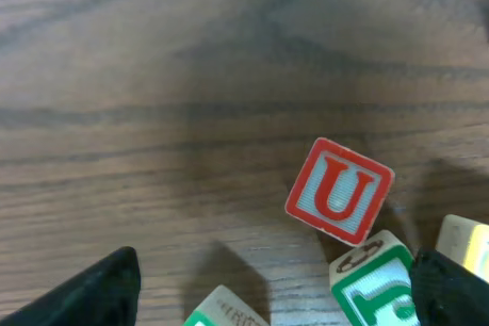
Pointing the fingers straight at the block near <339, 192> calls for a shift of 25 millimetres right and 4 millimetres up.
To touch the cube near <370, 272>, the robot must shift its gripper 35 millimetres right, 19 millimetres down and 16 millimetres forward.
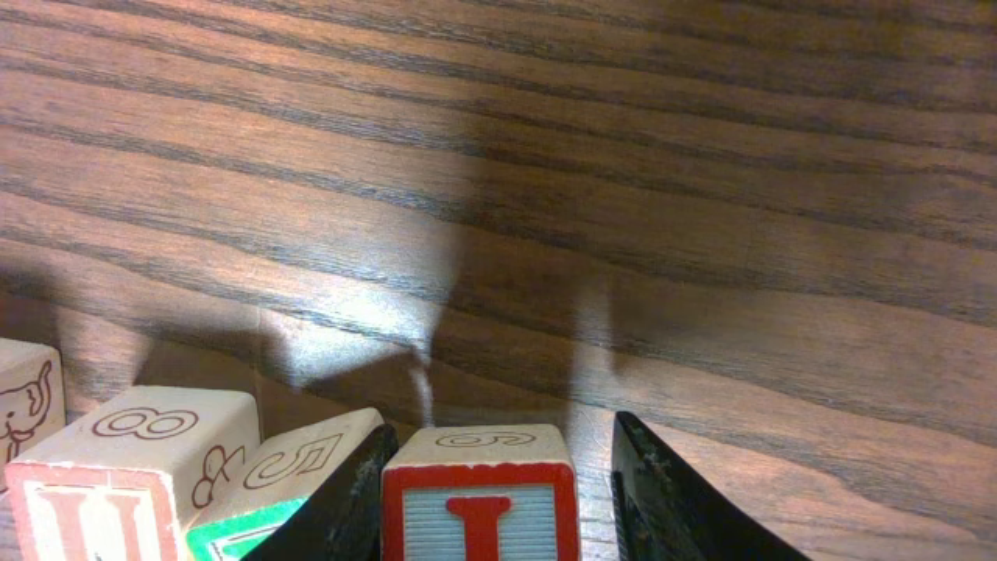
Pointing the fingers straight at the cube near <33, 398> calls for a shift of 100 millimetres left and 2 millimetres up.
